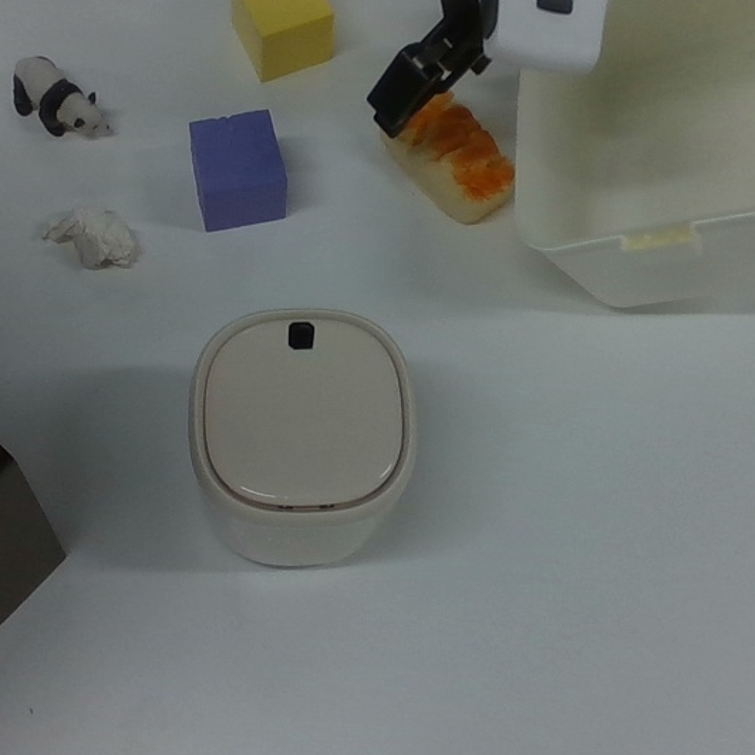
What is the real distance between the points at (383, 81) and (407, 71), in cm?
2.4
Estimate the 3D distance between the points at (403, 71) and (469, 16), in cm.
5.5
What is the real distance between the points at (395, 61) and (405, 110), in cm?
3.5
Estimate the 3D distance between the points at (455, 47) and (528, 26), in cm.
10.4
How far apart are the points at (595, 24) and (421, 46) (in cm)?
14.8
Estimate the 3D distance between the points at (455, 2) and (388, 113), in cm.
8.8
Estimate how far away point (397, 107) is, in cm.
82.5
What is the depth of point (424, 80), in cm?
79.5
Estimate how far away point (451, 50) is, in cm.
80.5
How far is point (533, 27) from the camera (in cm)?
70.4
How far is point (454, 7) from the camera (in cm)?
78.5
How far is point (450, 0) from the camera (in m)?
0.786
